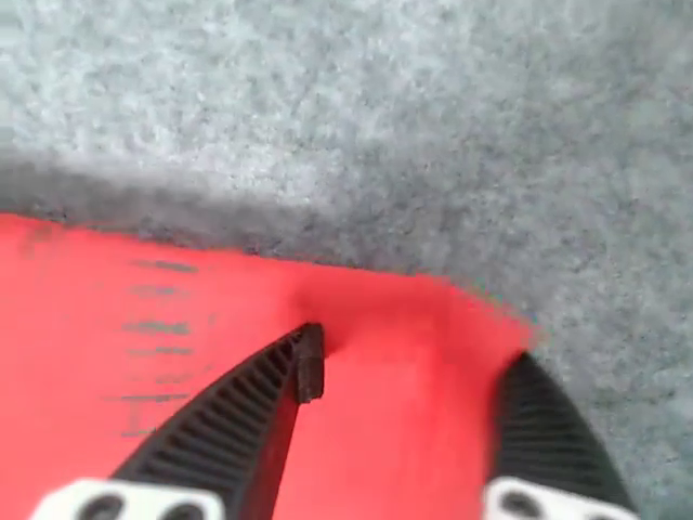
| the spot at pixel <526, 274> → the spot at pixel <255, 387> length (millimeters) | 78 |
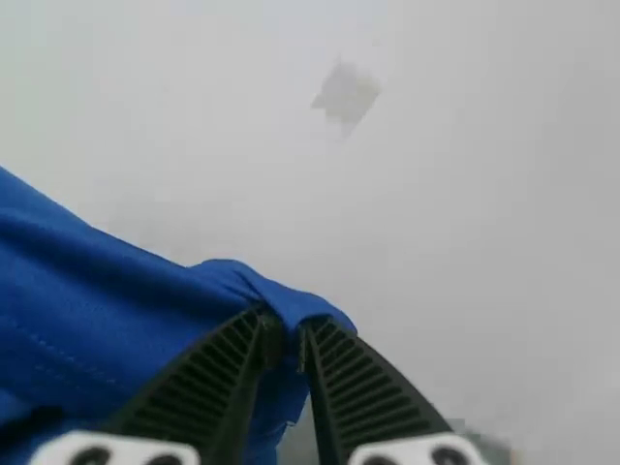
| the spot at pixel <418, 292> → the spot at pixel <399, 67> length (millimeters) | 298 |
